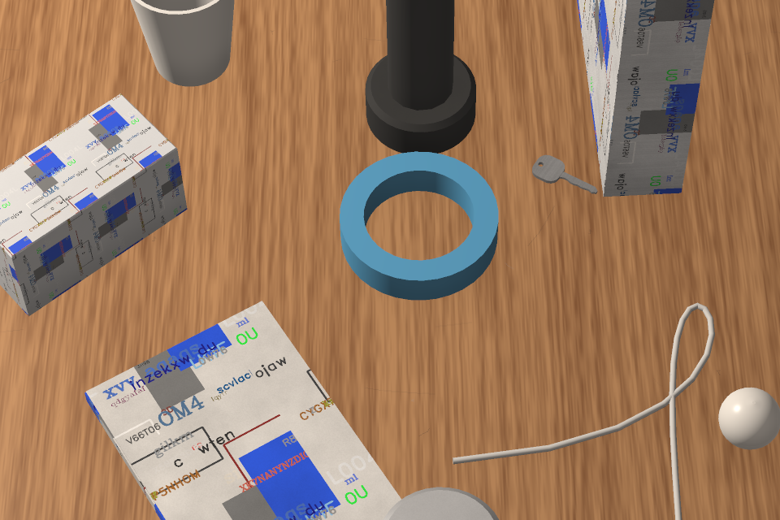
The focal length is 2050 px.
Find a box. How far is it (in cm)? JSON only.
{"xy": [84, 201], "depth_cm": 135.6}
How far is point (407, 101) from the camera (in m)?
1.437
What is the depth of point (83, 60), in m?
1.518
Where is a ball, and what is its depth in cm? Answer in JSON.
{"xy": [749, 418], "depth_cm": 129.4}
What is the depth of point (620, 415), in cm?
133.9
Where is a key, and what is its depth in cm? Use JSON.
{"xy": [556, 172], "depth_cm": 144.9}
